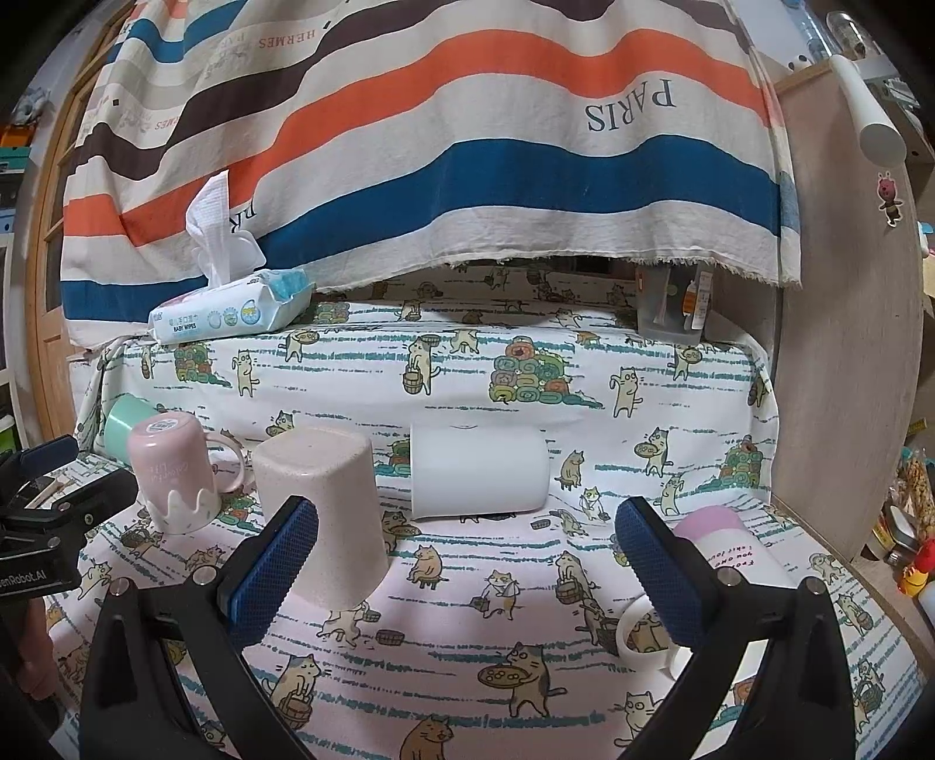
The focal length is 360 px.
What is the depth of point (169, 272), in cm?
36.8
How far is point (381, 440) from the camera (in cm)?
34.7
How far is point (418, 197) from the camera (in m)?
0.320
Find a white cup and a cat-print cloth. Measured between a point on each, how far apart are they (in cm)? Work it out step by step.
White cup: at (480, 471), depth ~ 27.0 cm
Cat-print cloth: at (468, 643), depth ~ 17.0 cm
Gap in the image plane ~ 8.5 cm
Depth gap = 27.0 - 17.0 = 10.0 cm
Total distance = sqrt(gap in the image plane**2 + depth gap**2) = sqrt(8.5**2 + 10.0**2) = 13.1 cm
